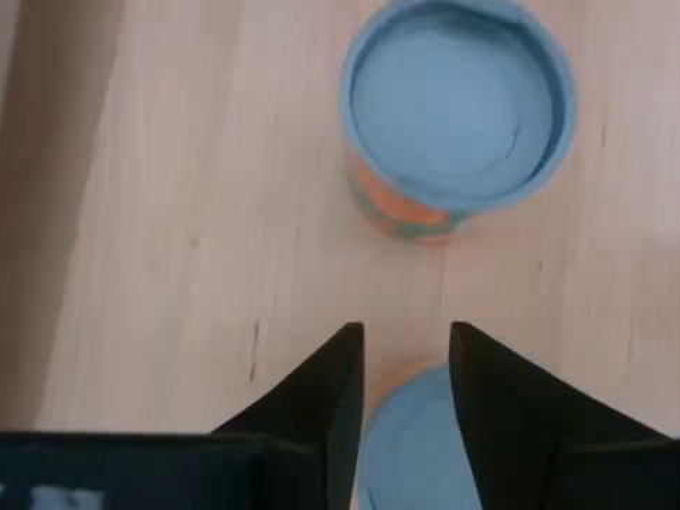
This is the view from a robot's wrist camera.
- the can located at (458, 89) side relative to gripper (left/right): right
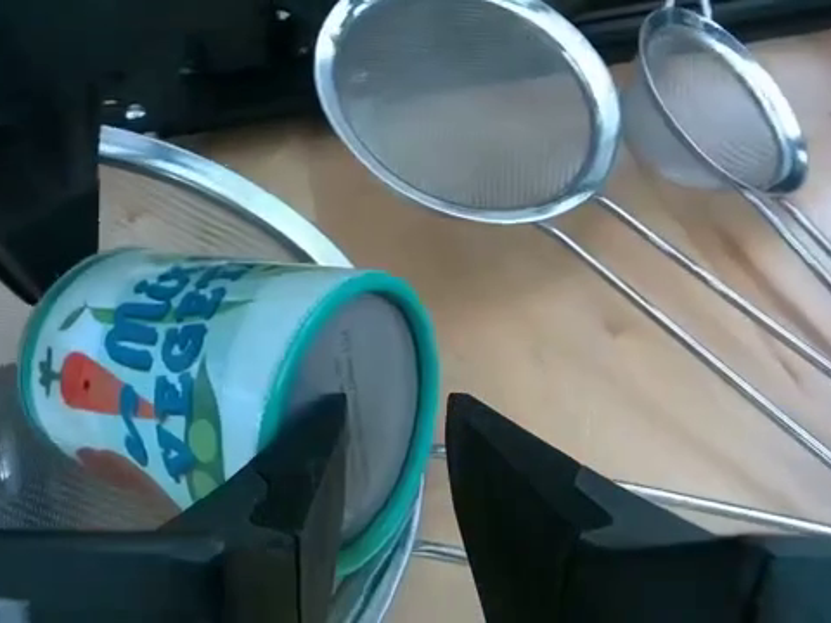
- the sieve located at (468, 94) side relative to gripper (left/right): right
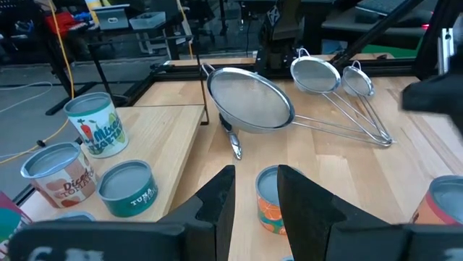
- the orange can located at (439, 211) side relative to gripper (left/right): right
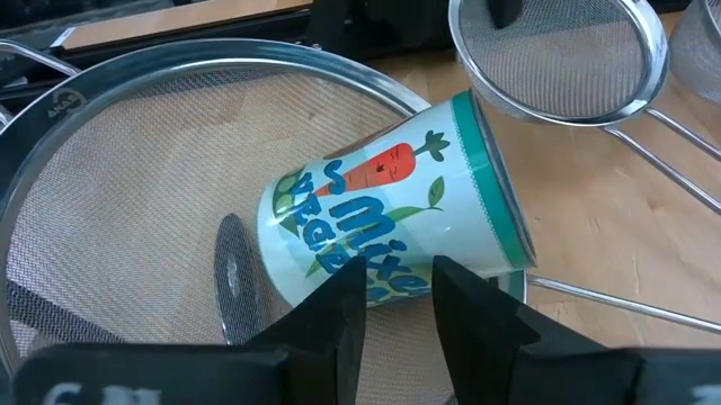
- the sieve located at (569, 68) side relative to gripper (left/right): right
